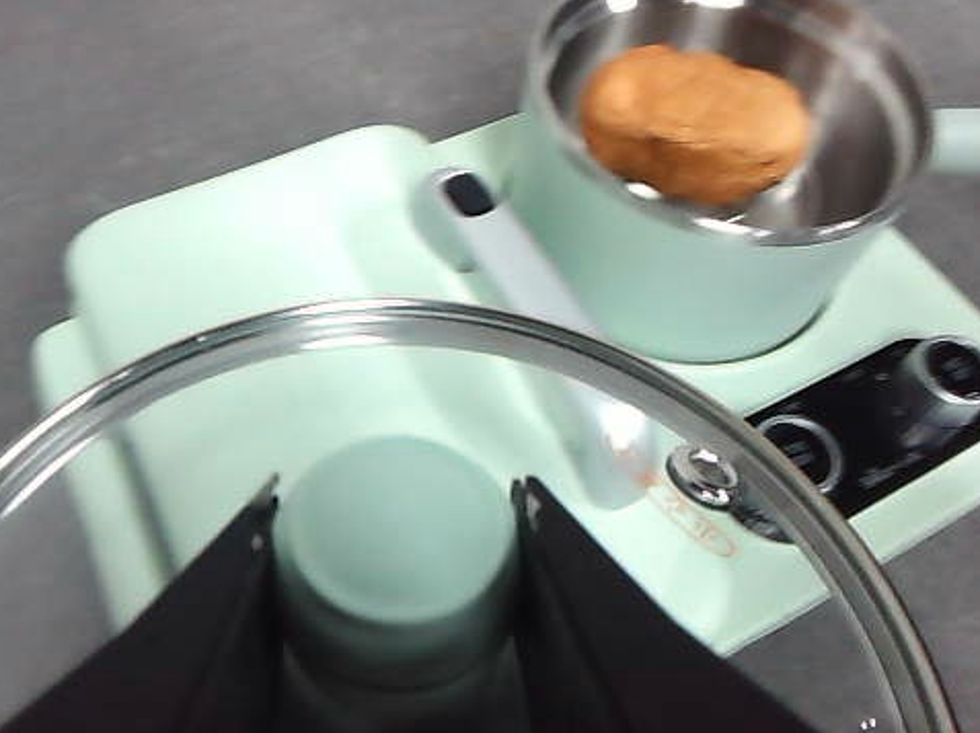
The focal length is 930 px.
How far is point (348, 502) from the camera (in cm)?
11.0
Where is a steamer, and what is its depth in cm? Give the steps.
Position in the image: (660, 267)
Edge pixels: (545, 22), (849, 264)
Apparent span = sqrt((849 - 545)^2 + (264 - 22)^2) = 389 px
Physical span ≈ 15.0 cm
Depth = focal length * physical span / apparent span = 930 * 15.0 / 389 = 35.9 cm
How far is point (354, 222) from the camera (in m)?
0.39
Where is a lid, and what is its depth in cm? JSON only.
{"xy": [403, 541], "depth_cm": 10.6}
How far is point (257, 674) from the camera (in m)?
0.10
